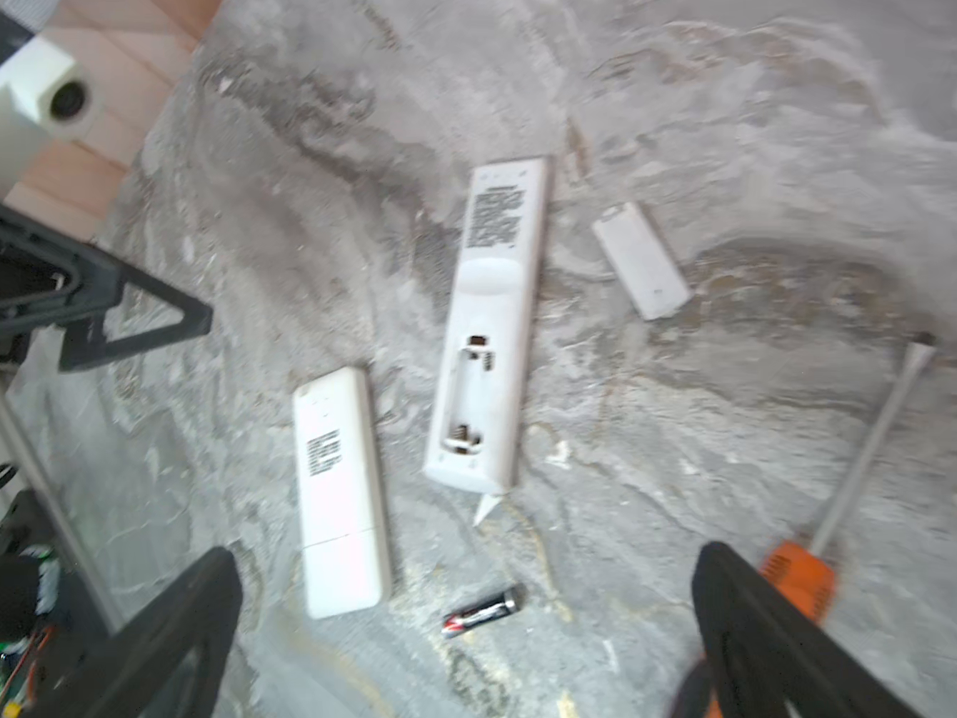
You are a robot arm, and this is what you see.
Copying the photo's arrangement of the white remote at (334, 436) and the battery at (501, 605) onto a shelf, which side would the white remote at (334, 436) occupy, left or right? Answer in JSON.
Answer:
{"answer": "left"}
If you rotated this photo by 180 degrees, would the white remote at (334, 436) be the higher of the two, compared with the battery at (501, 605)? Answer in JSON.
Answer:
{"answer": "no"}
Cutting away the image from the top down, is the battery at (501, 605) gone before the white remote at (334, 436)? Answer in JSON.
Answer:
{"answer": "no"}
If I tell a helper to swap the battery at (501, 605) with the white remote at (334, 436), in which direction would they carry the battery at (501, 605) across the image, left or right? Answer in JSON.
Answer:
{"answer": "left"}
